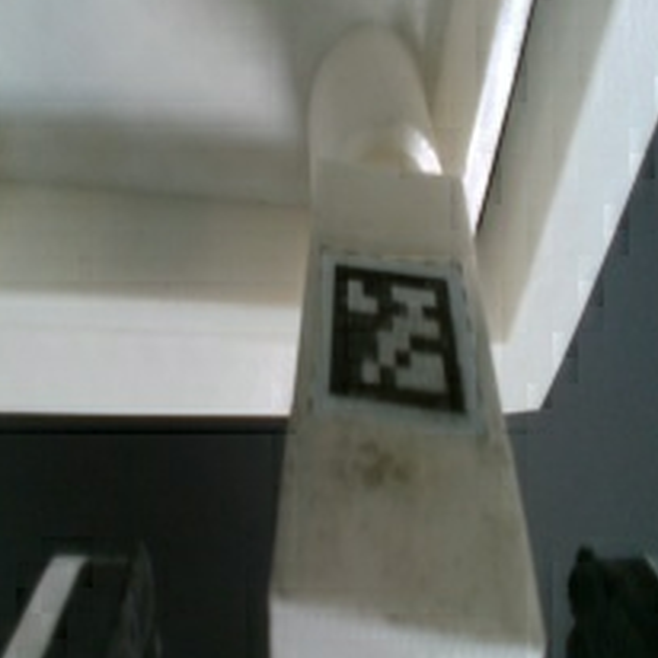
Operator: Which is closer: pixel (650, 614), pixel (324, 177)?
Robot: Pixel (650, 614) is the nearer one.
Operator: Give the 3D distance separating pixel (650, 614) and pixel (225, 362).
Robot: Roughly 10.5 cm.
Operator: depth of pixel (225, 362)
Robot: 14.4 cm or so.
